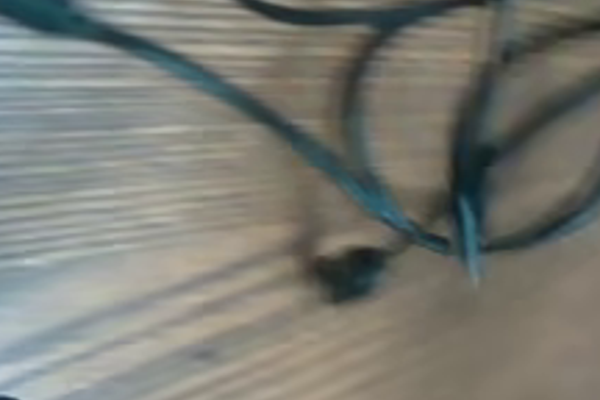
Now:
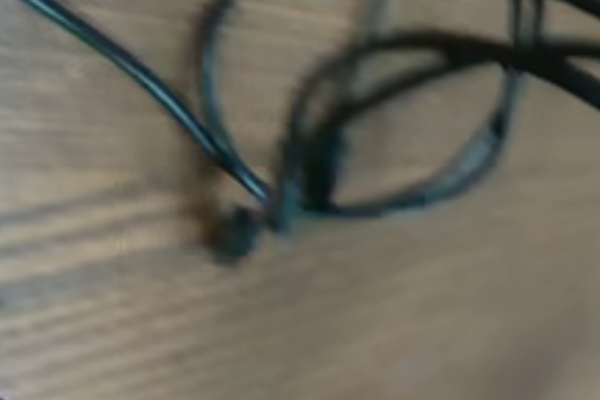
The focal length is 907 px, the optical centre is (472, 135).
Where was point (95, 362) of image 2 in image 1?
[297, 398]
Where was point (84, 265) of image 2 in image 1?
[277, 311]
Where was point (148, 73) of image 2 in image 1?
[301, 130]
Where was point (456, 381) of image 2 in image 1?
out of view
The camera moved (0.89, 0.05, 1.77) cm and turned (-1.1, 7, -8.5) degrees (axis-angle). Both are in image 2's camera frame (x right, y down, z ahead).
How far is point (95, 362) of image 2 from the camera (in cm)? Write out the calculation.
In image 1: (297, 398)
Lens distortion: small
Corrected for the turn = (297, 398) rotated by (1.1, -7, 8.5) degrees = (143, 350)
Shift in x = 143 − 95 = 48 px
Pixels from centre = 143 − 472 = -329 px
Depth = (focal length × move right − pixels from centre × move ahead) / shift = (907 × 0.89 − (-329) × 1.77) / 48 = (807.23 − (-582.33)) / 48 = 1389.56 / 48 = 28.9 cm
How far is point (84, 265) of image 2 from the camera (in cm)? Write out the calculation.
In image 1: (277, 311)
Lens distortion: small
Corrected for the turn = (277, 311) rotated by (1.1, -7, 8.5) degrees = (135, 259)
Shift in x = 135 − 84 = 51 px
Pixels from centre = 135 − 472 = -337 px
Depth = (focal length × move right − pixels from centre × move ahead) / shift = (907 × 0.89 − (-337) × 1.77) / 51 = (807.23 − (-596.49)) / 51 = 1403.72 / 51 = 27.5 cm
